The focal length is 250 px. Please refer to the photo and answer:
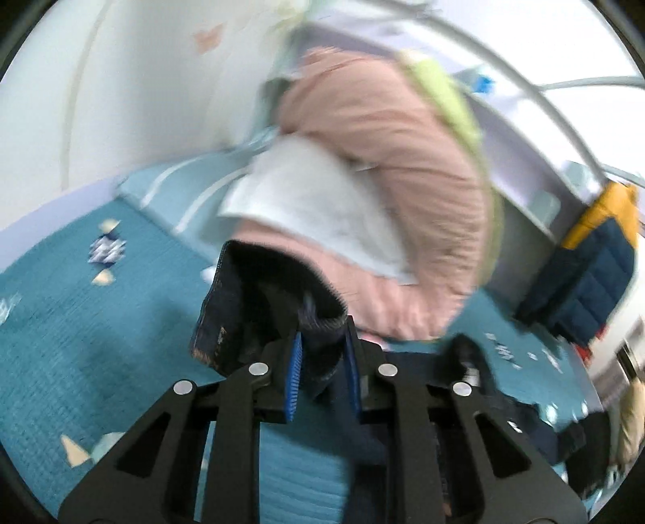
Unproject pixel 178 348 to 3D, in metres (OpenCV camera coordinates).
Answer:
(-0.183, 0.111, 0.261)

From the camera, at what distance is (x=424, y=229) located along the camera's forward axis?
40.2 centimetres

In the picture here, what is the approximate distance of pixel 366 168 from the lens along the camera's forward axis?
417 millimetres

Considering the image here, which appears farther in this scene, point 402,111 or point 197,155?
point 197,155

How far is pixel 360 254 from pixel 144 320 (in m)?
0.35

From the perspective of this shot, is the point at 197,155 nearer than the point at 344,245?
No

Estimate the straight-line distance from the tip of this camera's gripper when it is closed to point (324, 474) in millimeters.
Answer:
222

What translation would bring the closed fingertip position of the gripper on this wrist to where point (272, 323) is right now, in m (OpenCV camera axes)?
(-0.035, 0.008, 0.034)

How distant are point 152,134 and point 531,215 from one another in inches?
49.47

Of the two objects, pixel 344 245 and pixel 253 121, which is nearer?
pixel 344 245

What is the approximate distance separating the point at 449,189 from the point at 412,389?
39.0 cm

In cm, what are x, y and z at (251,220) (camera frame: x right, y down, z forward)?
(-11.9, -6.8, 39.2)

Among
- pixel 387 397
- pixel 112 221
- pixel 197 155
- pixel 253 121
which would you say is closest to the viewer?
pixel 387 397

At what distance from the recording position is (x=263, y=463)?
19.5cm

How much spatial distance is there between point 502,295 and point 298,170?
1167 millimetres

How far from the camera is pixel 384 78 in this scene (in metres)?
0.35

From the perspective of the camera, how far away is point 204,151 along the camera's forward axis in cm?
64.4

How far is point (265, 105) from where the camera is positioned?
820 millimetres

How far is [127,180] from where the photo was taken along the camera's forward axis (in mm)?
399

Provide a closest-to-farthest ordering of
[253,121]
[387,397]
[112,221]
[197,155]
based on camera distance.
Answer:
[387,397]
[112,221]
[197,155]
[253,121]

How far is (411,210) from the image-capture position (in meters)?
0.40

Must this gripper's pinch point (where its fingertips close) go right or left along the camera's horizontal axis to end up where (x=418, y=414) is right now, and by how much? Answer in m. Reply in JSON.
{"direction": "right", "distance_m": 0.027}

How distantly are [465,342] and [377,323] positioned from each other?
0.26 meters

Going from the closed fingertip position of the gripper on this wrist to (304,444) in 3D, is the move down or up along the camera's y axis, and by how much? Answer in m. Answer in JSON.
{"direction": "down", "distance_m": 0.181}

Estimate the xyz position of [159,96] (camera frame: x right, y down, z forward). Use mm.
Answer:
(-357, -359, 358)

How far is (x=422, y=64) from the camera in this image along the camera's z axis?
1.173ft

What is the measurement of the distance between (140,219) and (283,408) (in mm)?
497
